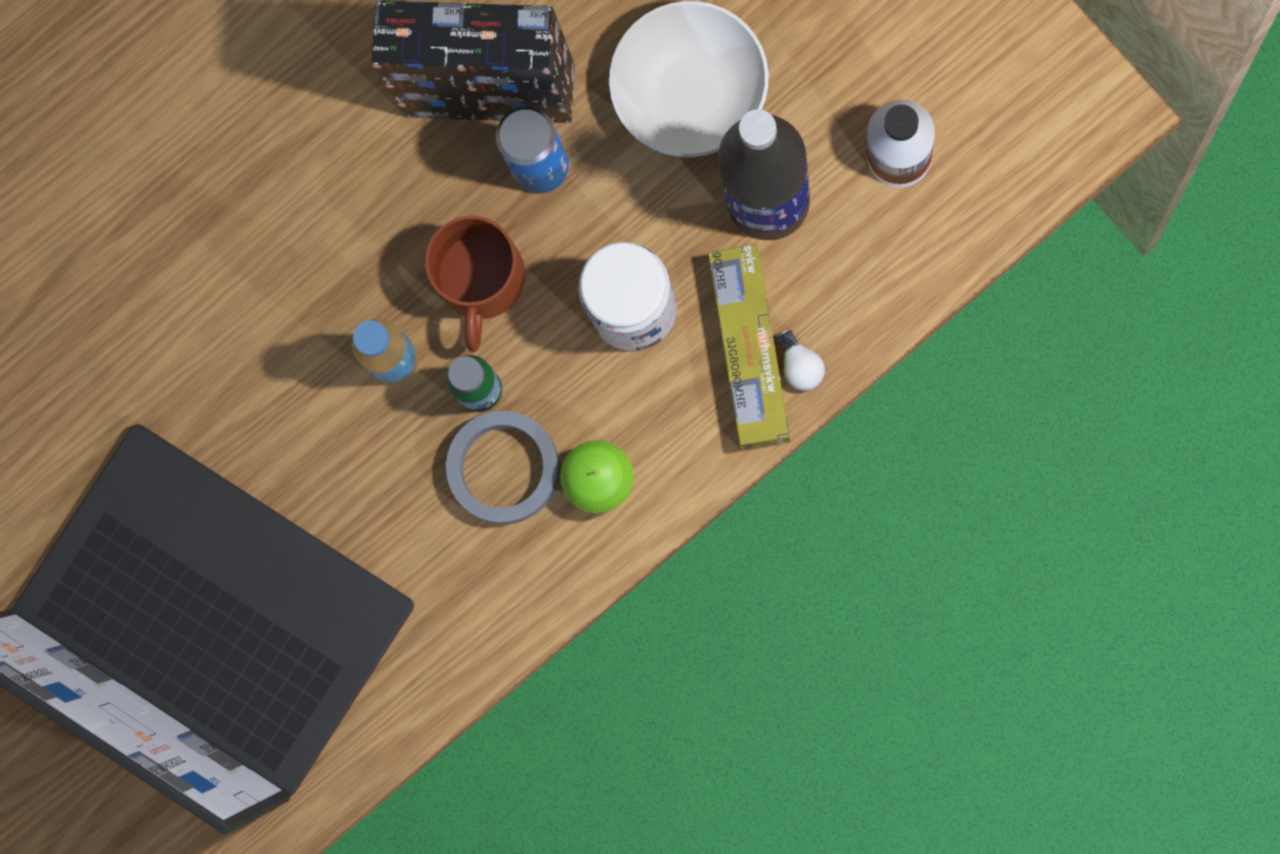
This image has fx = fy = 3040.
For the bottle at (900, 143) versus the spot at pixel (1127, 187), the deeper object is the spot at pixel (1127, 187).
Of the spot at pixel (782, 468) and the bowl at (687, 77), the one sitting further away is the spot at pixel (782, 468).
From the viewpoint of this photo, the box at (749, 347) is 2.74 metres away.
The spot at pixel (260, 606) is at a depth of 2.77 metres.
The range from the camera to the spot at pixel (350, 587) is 2.77 metres.
